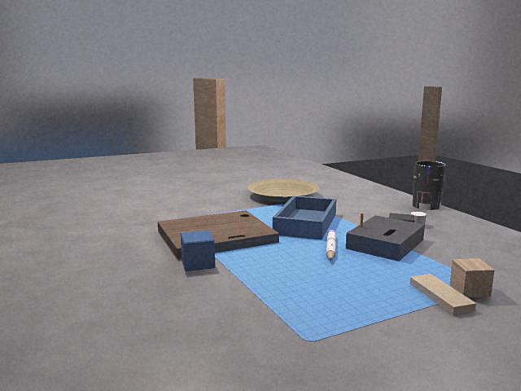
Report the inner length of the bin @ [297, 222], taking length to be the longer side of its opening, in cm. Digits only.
13
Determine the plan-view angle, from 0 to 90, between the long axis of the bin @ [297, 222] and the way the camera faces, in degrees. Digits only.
18
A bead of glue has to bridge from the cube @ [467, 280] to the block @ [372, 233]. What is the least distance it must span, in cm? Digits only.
9
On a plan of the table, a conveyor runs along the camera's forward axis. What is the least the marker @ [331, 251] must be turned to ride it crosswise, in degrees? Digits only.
81
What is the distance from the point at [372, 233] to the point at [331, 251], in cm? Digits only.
8
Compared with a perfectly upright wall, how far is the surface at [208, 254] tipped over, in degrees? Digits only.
0
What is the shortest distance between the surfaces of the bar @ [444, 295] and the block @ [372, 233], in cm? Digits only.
7
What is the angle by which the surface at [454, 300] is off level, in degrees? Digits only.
1
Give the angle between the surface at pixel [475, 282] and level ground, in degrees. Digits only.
90
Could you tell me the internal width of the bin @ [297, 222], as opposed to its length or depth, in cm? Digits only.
7
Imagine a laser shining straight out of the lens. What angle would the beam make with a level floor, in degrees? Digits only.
15
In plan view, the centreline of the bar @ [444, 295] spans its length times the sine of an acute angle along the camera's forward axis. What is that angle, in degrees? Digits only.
73
